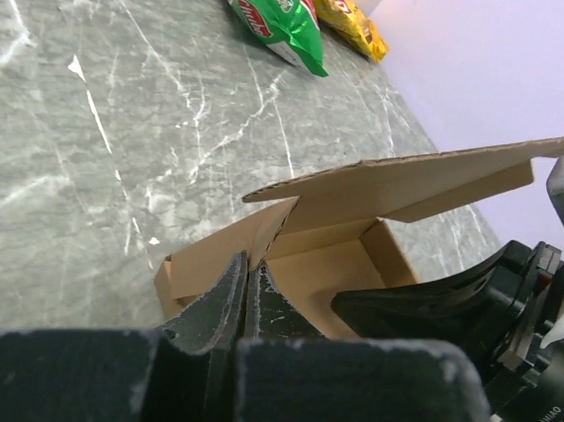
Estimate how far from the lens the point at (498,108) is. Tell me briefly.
The depth of the point at (498,108) is 670 mm.
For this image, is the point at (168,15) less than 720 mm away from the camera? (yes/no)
yes
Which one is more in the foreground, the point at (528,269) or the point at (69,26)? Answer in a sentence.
The nearer to the camera, of the point at (528,269) and the point at (69,26), is the point at (528,269).
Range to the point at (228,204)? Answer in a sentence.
The camera is separated from the point at (228,204) by 324 mm.
